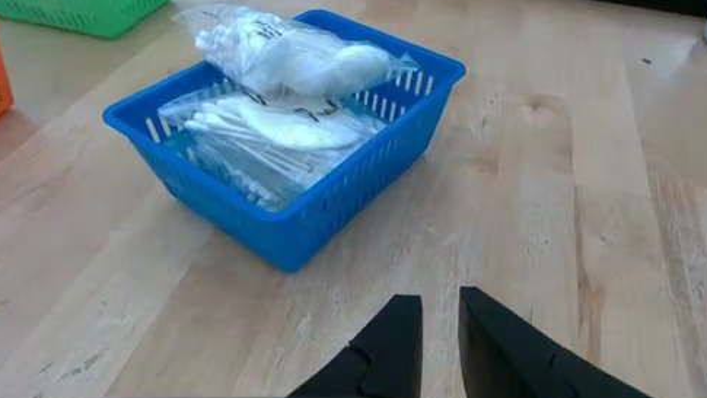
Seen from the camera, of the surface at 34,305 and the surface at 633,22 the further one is the surface at 633,22.
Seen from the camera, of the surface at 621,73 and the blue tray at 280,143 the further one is the surface at 621,73.
